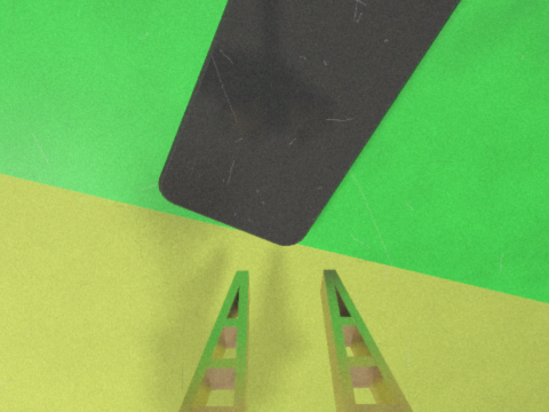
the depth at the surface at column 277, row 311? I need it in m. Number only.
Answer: 0.242
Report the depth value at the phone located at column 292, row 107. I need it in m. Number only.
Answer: 0.166
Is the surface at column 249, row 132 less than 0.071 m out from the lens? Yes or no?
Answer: No
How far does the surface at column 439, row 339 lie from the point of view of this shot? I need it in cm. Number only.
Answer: 25.8
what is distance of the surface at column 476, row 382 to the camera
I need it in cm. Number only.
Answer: 28.2
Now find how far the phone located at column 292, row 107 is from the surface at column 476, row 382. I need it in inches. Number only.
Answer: 9.5
